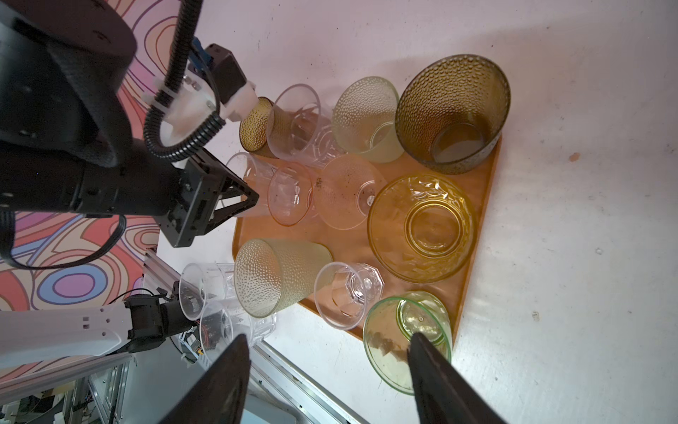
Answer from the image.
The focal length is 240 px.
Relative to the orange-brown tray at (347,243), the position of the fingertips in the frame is lower.
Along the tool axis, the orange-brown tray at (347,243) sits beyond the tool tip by 21.0 cm.
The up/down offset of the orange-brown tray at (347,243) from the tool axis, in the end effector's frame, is 9.6 cm down.
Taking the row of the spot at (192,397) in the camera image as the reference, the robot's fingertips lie above it.
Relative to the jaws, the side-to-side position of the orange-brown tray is 3.3 cm to the right.
